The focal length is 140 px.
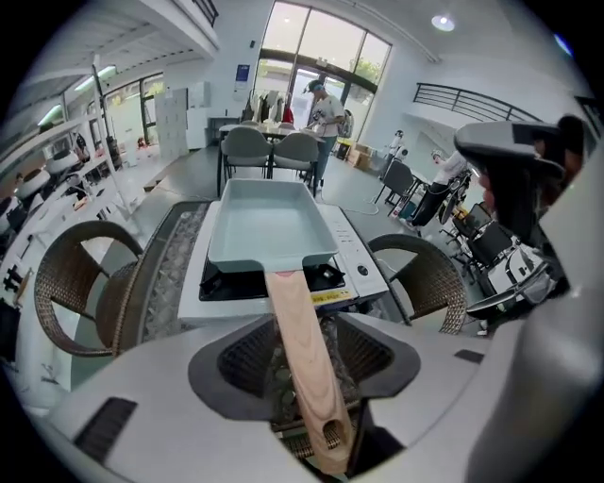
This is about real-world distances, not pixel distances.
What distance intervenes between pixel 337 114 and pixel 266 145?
3.416ft

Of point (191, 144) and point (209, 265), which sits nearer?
point (209, 265)

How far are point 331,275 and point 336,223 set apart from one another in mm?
151

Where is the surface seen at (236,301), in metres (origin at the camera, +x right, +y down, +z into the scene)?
(-0.088, 0.076, 0.169)

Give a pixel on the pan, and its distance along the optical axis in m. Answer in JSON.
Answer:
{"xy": [268, 225], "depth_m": 0.244}

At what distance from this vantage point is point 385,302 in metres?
0.307

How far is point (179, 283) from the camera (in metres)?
0.246

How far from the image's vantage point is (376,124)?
11.215ft

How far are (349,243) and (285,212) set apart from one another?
0.484ft

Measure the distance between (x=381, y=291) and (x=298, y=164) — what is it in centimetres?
147.4

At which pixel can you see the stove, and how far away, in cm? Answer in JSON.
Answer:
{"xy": [354, 254], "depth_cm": 27.4}

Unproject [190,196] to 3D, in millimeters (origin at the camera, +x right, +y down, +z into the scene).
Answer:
(-1364, -563, 1402)

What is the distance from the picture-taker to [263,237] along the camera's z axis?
0.739 feet

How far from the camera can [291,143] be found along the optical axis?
3.734 ft

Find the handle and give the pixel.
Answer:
[307,369]

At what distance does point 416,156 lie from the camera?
3.961m

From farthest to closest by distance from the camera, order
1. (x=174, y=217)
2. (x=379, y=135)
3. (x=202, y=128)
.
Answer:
(x=379, y=135)
(x=202, y=128)
(x=174, y=217)

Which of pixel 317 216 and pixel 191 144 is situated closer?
pixel 317 216

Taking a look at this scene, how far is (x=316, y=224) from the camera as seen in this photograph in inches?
9.63

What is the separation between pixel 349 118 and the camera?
58.55 inches
